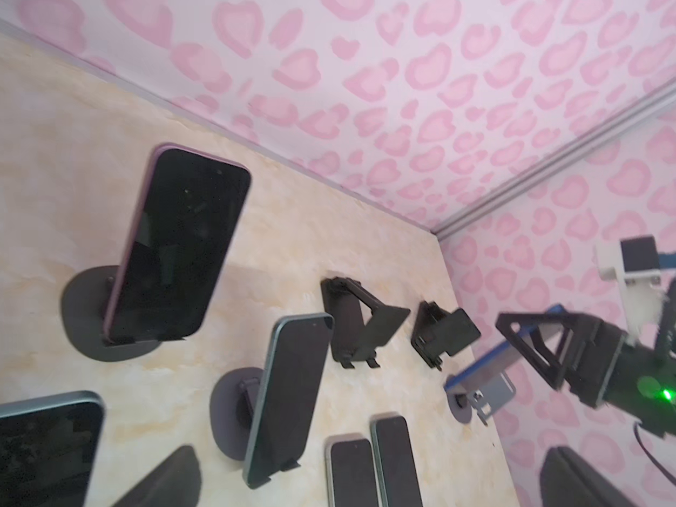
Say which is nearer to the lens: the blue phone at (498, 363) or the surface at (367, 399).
the blue phone at (498, 363)

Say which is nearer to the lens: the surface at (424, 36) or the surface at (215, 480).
the surface at (215, 480)

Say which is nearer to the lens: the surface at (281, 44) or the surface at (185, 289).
the surface at (185, 289)

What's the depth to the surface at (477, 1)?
approx. 0.460 meters

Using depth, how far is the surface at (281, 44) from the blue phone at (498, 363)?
approx. 0.438 meters

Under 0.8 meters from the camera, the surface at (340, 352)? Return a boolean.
true

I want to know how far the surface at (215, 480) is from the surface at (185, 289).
approx. 0.167 meters

